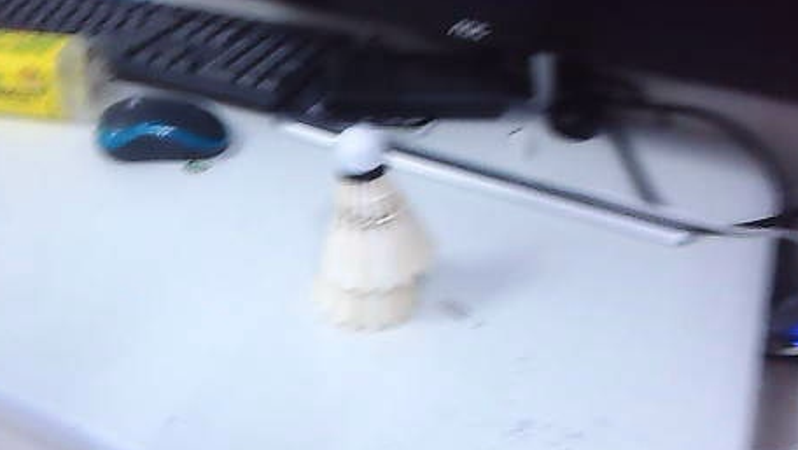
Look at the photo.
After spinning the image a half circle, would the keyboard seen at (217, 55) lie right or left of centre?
right
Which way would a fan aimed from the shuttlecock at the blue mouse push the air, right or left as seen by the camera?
left
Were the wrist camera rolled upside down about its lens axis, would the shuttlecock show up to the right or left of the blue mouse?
left
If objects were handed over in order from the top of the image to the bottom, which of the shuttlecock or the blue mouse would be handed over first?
the blue mouse
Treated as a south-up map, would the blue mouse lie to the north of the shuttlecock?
no
